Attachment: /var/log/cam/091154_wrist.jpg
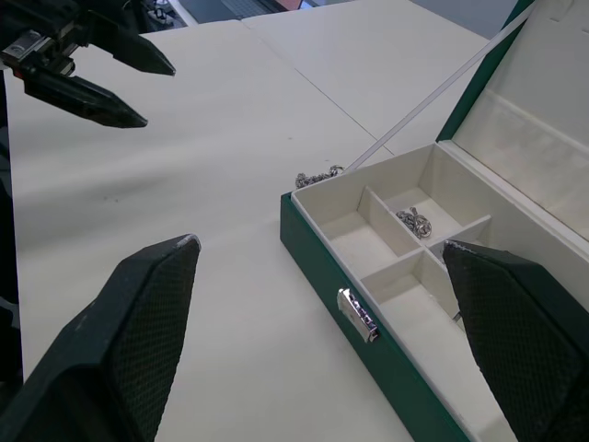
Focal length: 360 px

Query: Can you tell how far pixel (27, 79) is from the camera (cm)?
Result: 23.2 centimeters
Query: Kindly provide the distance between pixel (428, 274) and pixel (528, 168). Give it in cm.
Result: 12.5 centimeters
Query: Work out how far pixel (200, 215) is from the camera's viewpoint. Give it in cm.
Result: 34.7 centimeters
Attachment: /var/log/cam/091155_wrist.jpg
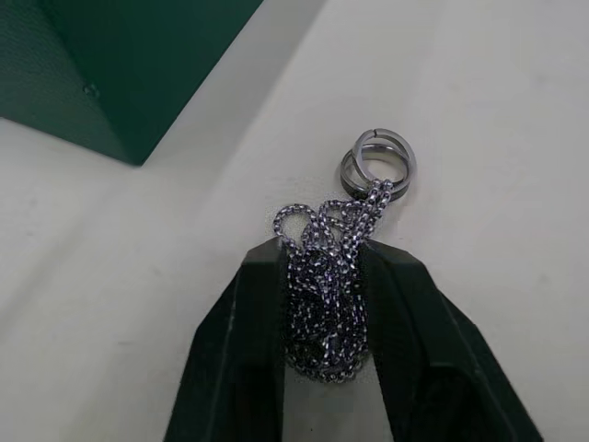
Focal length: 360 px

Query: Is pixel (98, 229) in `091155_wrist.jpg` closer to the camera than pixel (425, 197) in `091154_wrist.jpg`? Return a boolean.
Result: True
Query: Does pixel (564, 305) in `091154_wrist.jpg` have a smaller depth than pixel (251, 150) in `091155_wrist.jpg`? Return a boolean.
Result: True
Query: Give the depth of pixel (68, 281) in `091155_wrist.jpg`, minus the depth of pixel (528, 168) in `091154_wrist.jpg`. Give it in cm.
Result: -19.7 centimeters
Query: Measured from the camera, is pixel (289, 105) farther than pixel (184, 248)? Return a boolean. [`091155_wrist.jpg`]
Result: True
